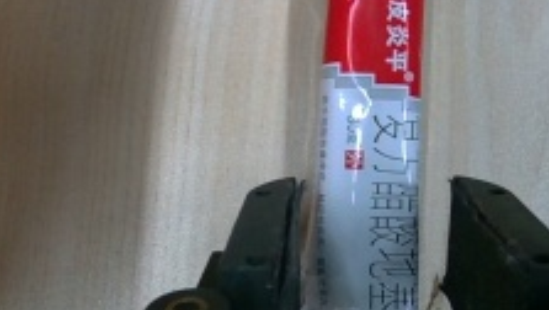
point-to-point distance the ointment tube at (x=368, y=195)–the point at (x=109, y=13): 0.08 m.
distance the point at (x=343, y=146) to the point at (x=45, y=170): 0.07 m.
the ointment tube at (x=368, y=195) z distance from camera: 0.09 m.
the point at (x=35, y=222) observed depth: 0.13 m.
